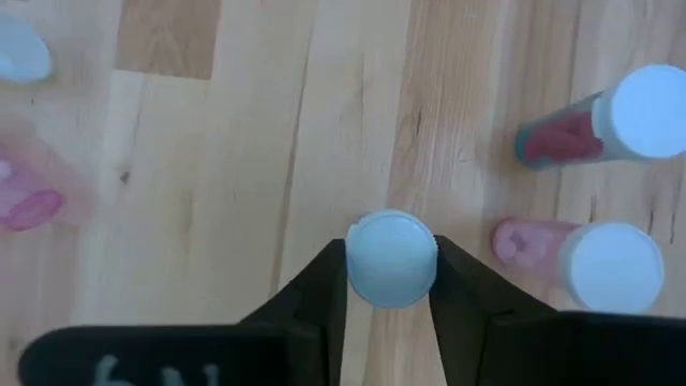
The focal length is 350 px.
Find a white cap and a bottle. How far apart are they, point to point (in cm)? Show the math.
White cap: at (391, 248), depth: about 9.2 cm
Bottle: at (598, 257), depth: about 9.5 cm
Difference across the image: about 5.8 cm
Depth difference = 9.5 - 9.2 = 0.3 cm
Distance = sqrt(difference across the image^2 + depth difference^2) = sqrt(5.8^2 + 0.3^2) = 5.8 cm
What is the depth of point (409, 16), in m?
0.158
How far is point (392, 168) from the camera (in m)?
0.158
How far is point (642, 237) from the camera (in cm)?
9.5
